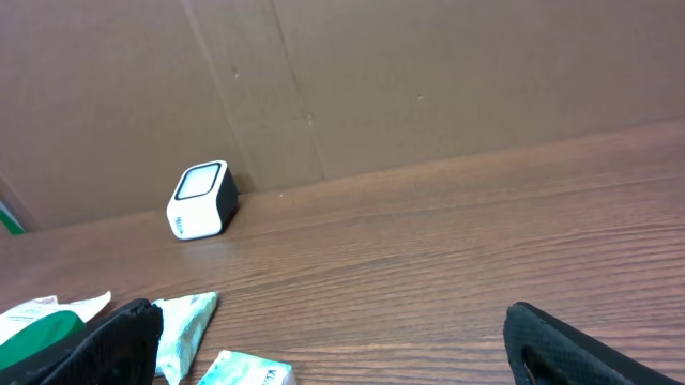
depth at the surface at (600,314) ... 10.8 in
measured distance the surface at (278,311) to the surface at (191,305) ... 3.9 in
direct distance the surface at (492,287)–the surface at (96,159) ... 31.1 in
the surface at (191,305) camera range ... 15.1 in
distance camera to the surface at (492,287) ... 12.9 in
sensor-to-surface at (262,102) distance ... 24.1 in
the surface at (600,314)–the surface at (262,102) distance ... 21.5 in
